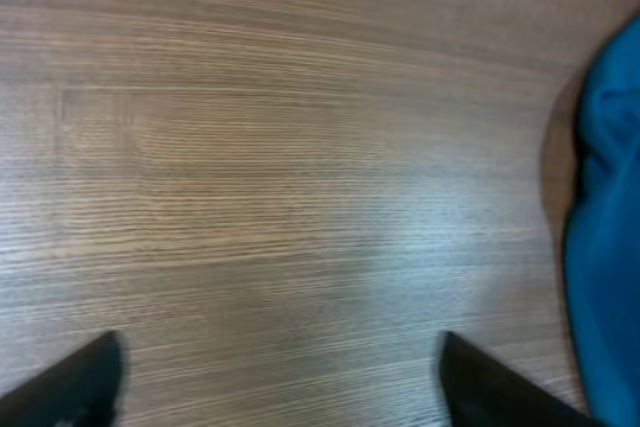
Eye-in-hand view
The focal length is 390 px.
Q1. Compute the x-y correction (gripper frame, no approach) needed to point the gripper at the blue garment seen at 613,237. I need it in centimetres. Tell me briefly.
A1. It's 28.3 centimetres right and 9.0 centimetres down.

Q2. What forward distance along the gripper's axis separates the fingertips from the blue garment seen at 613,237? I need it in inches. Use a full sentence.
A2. In the pointing direction, the distance still to close between the jaws and the blue garment seen at 613,237 is 8.5 inches.

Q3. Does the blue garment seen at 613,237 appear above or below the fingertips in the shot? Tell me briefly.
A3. In the shot, the blue garment seen at 613,237 is above the fingertips.

